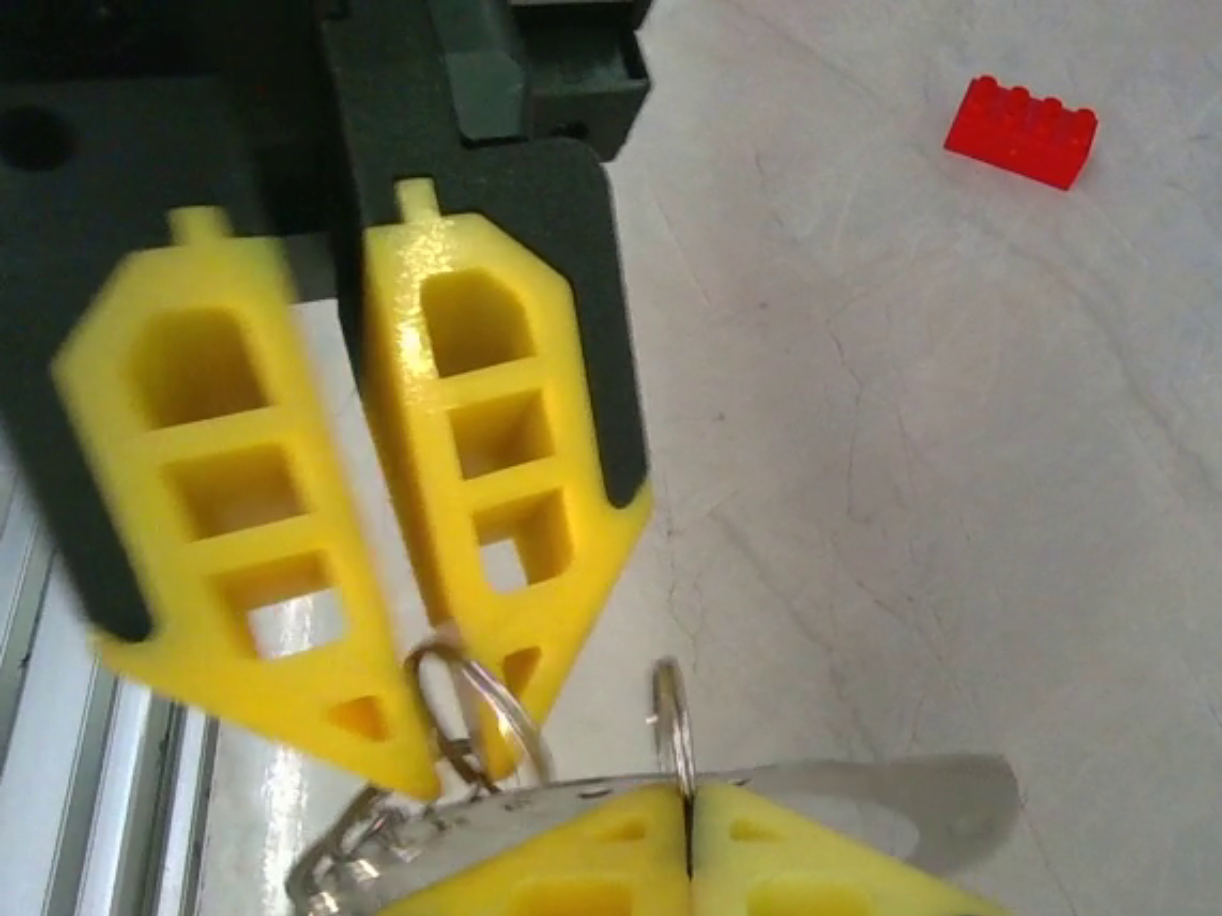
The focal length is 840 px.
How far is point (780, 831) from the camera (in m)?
0.079
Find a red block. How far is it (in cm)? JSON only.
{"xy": [1019, 133], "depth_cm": 39.2}
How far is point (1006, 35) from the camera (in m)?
0.456
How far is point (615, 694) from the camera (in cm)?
27.8
